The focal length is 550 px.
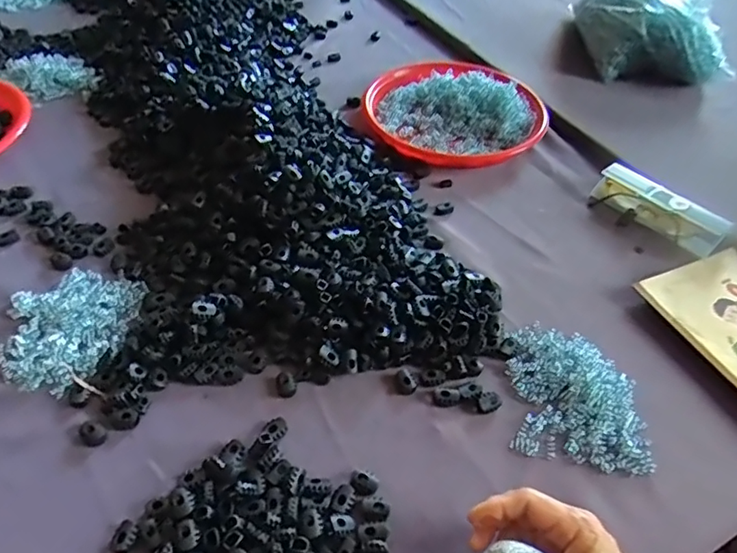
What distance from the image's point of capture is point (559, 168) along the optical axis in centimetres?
73.6

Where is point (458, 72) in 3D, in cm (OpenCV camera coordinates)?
(13.7, -31.2, 83.9)

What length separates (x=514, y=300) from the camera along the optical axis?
56.9 centimetres

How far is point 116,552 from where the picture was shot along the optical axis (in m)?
0.389

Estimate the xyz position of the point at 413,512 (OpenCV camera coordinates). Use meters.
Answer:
(0.034, 0.179, 0.416)

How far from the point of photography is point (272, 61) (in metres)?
0.901

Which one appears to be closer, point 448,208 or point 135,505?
point 135,505

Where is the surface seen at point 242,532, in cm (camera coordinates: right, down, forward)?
(-9.0, 18.2, 39.0)

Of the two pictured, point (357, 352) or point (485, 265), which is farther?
point (485, 265)

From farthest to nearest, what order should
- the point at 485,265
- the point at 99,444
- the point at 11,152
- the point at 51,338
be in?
the point at 11,152
the point at 485,265
the point at 51,338
the point at 99,444

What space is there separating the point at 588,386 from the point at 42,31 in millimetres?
1051

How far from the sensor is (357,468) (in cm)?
44.0

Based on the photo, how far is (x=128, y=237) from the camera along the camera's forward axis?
1.983ft

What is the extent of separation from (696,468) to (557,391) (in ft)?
0.413

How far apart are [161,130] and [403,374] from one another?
1.514 ft

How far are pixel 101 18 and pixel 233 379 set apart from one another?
85.9cm

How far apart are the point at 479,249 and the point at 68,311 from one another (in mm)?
434

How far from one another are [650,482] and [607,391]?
0.257 ft

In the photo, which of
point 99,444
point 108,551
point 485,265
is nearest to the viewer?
point 108,551

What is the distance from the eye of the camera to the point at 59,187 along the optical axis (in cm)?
66.9

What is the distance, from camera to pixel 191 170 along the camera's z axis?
2.128 feet

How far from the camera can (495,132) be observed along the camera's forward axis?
0.757 meters

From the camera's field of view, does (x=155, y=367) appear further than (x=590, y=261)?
No
